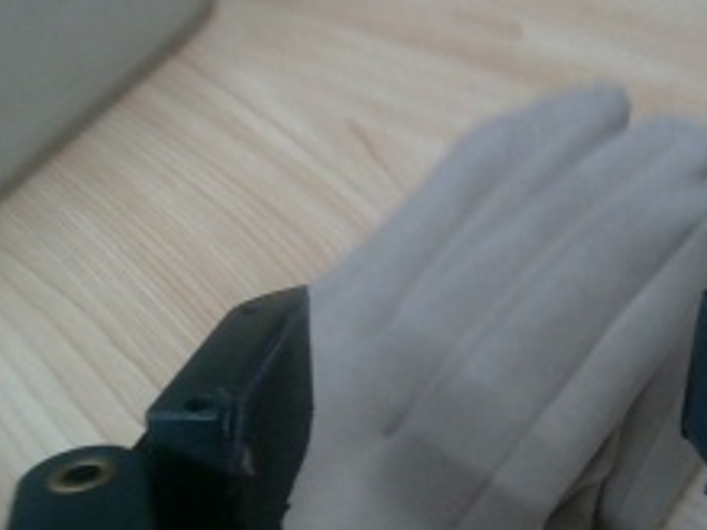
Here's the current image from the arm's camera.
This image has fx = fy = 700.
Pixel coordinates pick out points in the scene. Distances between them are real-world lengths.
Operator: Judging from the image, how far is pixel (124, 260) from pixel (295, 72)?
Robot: About 8.9 centimetres, straight-line.
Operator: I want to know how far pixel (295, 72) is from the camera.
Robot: About 25.8 centimetres from the camera.
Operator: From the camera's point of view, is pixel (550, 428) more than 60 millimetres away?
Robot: yes
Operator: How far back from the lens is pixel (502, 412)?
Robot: Its depth is about 10.4 centimetres.
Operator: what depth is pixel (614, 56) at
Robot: Looks like 20.6 centimetres.
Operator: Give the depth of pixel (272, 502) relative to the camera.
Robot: Roughly 8.4 centimetres.
